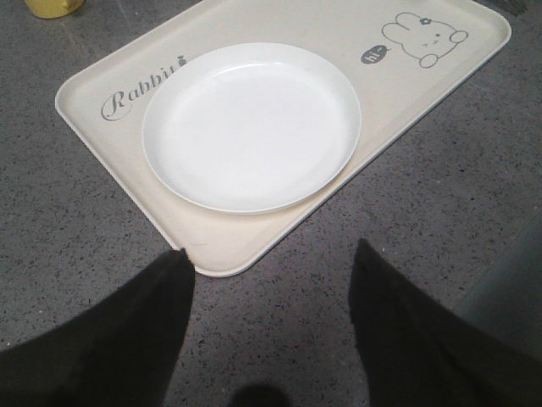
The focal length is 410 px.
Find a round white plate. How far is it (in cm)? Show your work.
Position in the image: (252, 126)
Endpoints: (143, 128), (360, 128)
Size in pixels = 360 − 143 = 217 px
Real size ≈ 18.2 cm
Distance = focal length × real size ÷ size in pixels = 410 × 18.2 ÷ 217 = 34.4 cm
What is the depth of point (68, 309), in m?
0.29
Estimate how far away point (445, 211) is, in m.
0.31
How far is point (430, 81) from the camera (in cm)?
38.0
